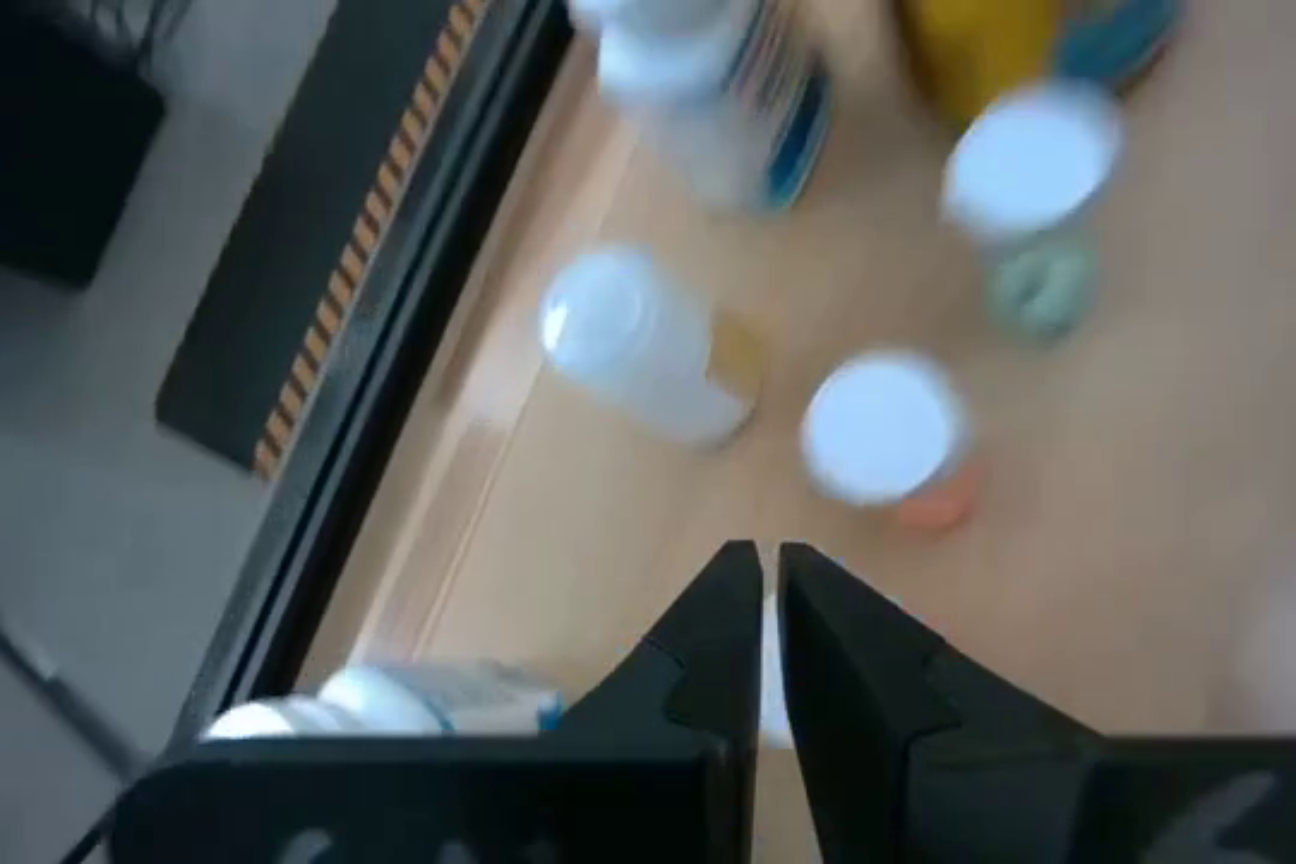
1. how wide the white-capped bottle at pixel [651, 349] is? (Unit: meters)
0.031 meters
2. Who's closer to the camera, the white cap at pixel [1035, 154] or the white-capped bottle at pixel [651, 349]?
the white cap
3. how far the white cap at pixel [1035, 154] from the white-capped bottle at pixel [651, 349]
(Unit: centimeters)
8.5 centimeters
